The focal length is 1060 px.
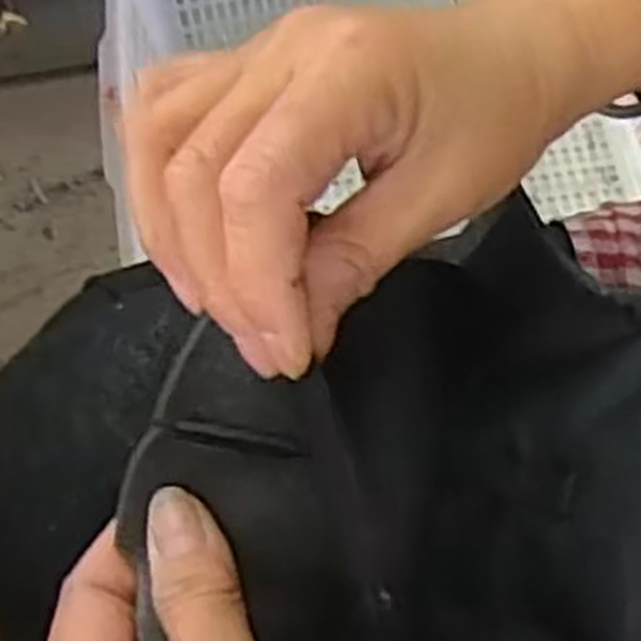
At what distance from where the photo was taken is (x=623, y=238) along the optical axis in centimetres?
40.7

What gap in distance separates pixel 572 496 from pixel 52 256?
986 millimetres

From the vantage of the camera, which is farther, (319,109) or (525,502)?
(525,502)

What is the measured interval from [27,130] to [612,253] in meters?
0.98

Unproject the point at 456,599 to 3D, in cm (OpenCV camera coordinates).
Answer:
(3.8, 7.6, 30.5)

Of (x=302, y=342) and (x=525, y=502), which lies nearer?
(x=302, y=342)

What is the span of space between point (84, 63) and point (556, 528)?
1.11 m

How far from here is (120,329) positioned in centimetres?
37.6

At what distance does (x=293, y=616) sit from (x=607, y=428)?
10.3 cm

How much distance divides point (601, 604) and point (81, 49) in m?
1.13

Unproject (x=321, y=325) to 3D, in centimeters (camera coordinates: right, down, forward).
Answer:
(0.0, 0.1, 26.7)

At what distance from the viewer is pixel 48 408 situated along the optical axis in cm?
35.9

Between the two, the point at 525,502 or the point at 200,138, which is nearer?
the point at 200,138

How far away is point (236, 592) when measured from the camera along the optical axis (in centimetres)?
28.7

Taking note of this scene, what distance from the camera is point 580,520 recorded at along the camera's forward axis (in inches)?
10.77

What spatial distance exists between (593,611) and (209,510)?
0.10 metres

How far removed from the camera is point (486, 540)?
300 mm

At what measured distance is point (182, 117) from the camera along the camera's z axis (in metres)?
0.28

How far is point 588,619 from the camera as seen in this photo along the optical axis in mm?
272

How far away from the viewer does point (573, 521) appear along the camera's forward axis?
0.28 metres

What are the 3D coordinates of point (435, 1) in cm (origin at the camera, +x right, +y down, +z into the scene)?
(13.3, -36.7, 118.8)
